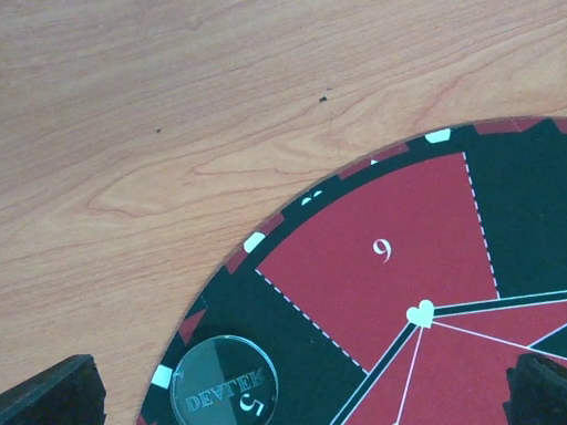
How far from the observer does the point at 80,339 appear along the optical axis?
26.0 cm

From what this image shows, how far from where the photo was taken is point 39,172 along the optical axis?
0.276m

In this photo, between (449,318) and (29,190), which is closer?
(449,318)

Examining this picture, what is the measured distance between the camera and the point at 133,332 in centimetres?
25.8

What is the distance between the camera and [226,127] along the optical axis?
0.271 m

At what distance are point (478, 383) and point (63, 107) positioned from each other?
0.991 feet

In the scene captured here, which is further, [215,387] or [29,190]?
[29,190]

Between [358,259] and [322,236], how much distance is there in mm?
25

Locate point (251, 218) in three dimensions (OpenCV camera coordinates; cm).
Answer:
(-1.9, 0.4, 26.2)

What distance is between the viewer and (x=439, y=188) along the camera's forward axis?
0.254m

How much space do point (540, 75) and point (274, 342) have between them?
228mm

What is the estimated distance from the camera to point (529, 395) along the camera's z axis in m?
0.082

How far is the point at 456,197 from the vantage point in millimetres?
252

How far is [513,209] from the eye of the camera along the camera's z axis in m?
0.249

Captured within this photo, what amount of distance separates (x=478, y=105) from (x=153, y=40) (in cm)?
20.9

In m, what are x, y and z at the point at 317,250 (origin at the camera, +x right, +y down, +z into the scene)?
(0.020, 0.022, 0.254)

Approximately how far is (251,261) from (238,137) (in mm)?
77

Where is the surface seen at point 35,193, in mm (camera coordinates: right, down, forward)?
(-155, -12, 274)

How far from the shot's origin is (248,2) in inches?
11.07

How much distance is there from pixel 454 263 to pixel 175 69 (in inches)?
8.23
